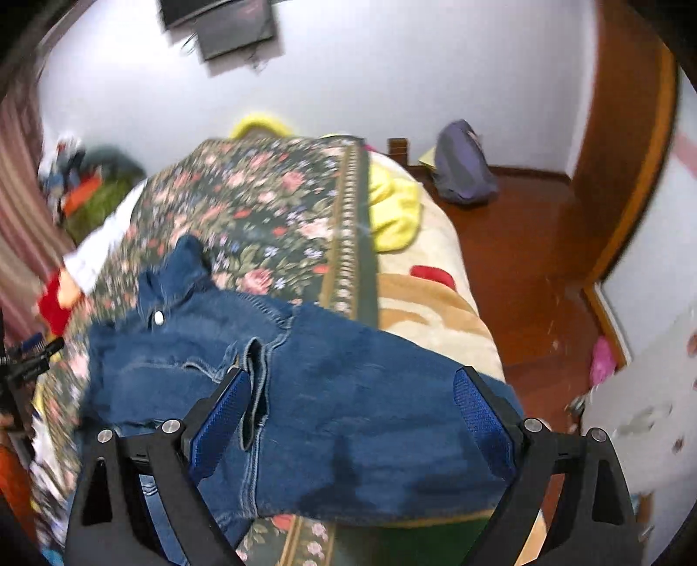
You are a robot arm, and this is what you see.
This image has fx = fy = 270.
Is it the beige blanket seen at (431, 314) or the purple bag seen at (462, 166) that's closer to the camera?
The beige blanket
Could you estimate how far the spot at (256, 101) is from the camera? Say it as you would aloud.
One hundred nine centimetres
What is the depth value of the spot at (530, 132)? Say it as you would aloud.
One hundred nineteen centimetres
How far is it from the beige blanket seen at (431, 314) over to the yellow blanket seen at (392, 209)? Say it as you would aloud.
Twenty-one centimetres
